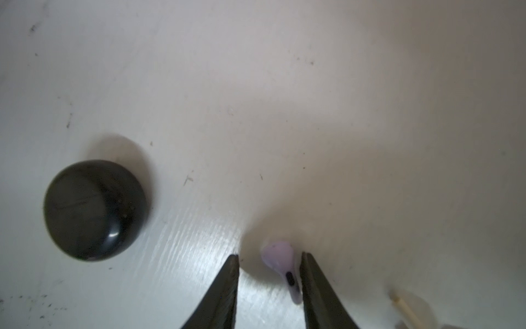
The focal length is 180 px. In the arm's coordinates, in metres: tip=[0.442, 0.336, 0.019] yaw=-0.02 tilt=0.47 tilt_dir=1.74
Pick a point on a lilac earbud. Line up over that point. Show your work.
Lilac earbud: pixel (280, 260)
Spot straight below the gripper: (268, 262)
Error right in the picture ≈ 0.007 m
Error up in the picture ≈ 0.001 m
Picture right, in the arm's axes = (cos(yaw), sin(yaw)) = (cos(-0.02), sin(-0.02)) = (1.000, -0.020)
Picture up, in the arm's axes = (-sin(yaw), cos(yaw)) = (0.020, 1.000)
Move = error right × picture right + error up × picture up = 0.007 × (1.000, -0.020) + 0.001 × (0.020, 1.000) = (0.007, 0.001) m
Goal = tip + move = (0.442, 0.336) + (0.007, 0.001) = (0.449, 0.337) m
Length of the move = √(0.007² + 0.001²) = 0.007 m
Lined up before the move (within 0.02 m)? 0.007 < 0.02, so yes
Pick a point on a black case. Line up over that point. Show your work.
Black case: pixel (95, 209)
Spot straight below the gripper: (268, 262)
Error right in the picture ≈ -0.083 m
Error up in the picture ≈ 0.028 m
Picture right, in the arm's axes = (cos(yaw), sin(yaw)) = (cos(-0.02), sin(-0.02)) = (1.000, -0.020)
Picture up, in the arm's axes = (-sin(yaw), cos(yaw)) = (0.020, 1.000)
Move = error right × picture right + error up × picture up = -0.083 × (1.000, -0.020) + 0.028 × (0.020, 1.000) = (-0.082, 0.030) m
Goal = tip + move = (0.442, 0.336) + (-0.082, 0.030) = (0.360, 0.366) m
Length of the move = √((-0.082)² + 0.030²) = 0.087 m
Lined up before the move (within 0.02 m)? 0.087 ≥ 0.02, so no
